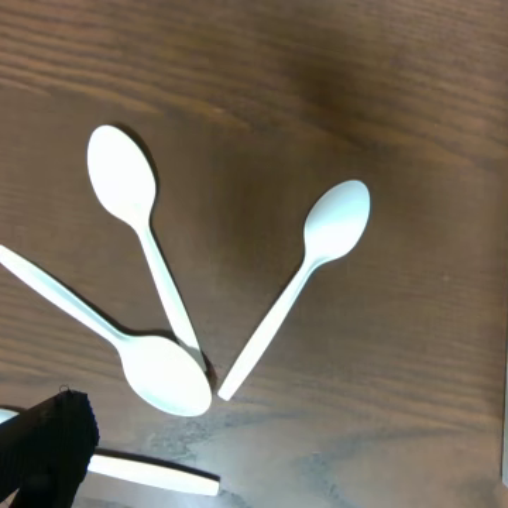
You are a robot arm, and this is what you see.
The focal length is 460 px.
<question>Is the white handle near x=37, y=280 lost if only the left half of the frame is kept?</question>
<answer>No</answer>
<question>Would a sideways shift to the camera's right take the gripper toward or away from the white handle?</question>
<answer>Away from</answer>
